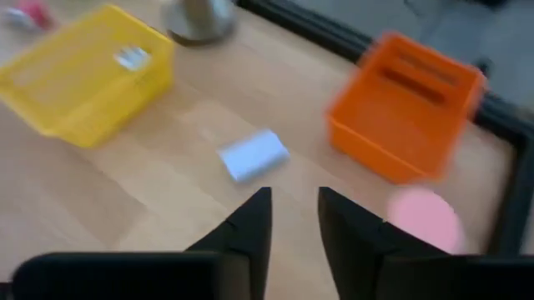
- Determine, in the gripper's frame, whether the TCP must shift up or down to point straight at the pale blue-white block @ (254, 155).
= down
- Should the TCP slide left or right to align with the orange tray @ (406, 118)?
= right
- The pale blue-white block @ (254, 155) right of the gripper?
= no
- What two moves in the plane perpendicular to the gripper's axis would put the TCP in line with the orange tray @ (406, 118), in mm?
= right by 154; down by 21
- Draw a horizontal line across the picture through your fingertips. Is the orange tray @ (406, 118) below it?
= no
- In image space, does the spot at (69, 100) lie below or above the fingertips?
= above
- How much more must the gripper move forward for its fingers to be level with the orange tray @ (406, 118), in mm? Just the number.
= 219
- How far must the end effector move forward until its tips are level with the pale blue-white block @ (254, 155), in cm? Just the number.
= 17
